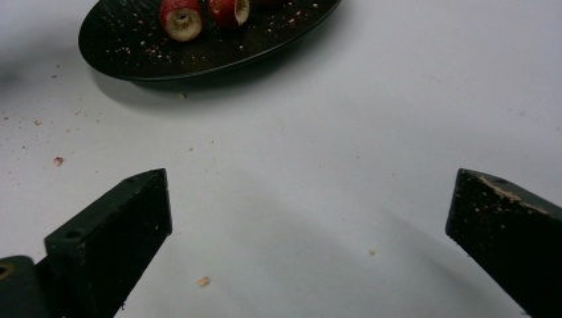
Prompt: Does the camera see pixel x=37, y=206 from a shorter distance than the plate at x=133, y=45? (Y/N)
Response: Y.

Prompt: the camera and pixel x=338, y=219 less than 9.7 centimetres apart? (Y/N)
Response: N.

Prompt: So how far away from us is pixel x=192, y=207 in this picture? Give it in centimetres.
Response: 13.6 centimetres.

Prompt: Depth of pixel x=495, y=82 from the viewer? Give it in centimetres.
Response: 15.3 centimetres.

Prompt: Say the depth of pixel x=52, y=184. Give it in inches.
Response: 6.3 inches.

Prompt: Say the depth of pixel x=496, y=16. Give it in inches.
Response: 7.3 inches.

